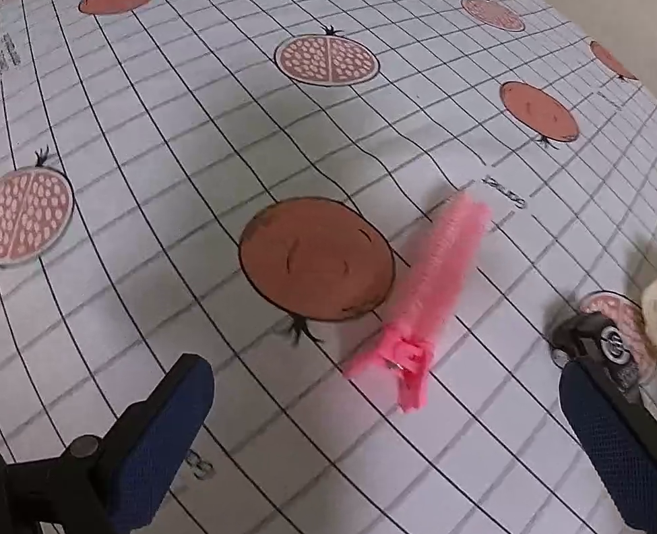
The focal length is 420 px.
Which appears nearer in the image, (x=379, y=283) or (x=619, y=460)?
(x=619, y=460)

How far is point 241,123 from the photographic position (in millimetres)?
213

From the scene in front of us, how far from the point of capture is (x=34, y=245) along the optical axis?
0.17 metres

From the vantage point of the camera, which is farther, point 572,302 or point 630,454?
point 572,302

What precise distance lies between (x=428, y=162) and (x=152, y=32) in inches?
8.39

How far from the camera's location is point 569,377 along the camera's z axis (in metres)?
0.09

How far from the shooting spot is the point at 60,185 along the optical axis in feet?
0.59

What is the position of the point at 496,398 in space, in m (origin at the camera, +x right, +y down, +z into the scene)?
(0.073, 0.060, 0.167)

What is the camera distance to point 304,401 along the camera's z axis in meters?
0.16

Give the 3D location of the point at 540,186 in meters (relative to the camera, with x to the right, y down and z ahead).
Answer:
(0.128, -0.049, 0.225)

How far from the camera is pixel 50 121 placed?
0.20 metres

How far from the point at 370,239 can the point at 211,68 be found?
14.9cm

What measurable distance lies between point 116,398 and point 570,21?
53.0 centimetres

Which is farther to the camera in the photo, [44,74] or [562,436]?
[44,74]

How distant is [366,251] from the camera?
0.622 feet

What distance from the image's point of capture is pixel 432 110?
0.24m

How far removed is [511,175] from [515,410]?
0.14 m

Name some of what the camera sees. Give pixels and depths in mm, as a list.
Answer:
- pink hair clip (433, 290): 162 mm
- worktop (130, 155): 195 mm
